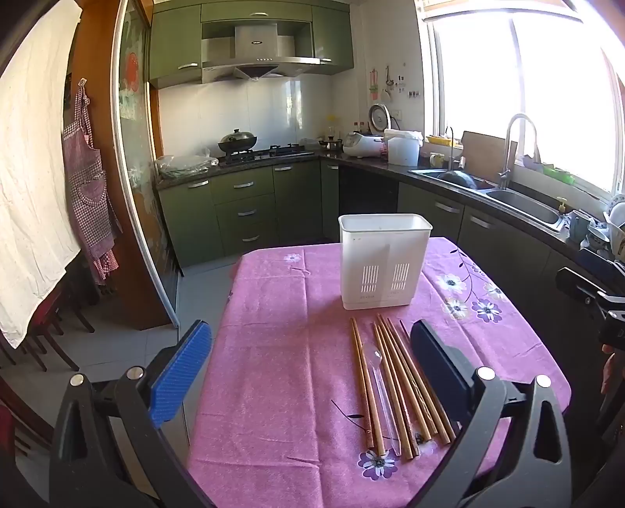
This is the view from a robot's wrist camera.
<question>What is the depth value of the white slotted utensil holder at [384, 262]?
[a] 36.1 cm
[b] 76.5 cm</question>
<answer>[a] 36.1 cm</answer>
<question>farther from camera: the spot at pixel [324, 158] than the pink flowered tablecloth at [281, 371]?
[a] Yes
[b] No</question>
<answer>[a] Yes</answer>
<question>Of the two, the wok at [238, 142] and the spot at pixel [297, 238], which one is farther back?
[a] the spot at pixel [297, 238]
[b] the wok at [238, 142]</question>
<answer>[a] the spot at pixel [297, 238]</answer>
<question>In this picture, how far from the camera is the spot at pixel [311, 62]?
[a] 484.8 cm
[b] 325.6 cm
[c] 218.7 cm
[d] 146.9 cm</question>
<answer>[d] 146.9 cm</answer>
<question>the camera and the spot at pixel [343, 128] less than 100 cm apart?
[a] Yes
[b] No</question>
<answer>[b] No</answer>
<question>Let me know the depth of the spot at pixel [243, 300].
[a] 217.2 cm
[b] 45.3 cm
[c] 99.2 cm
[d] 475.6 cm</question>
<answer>[b] 45.3 cm</answer>
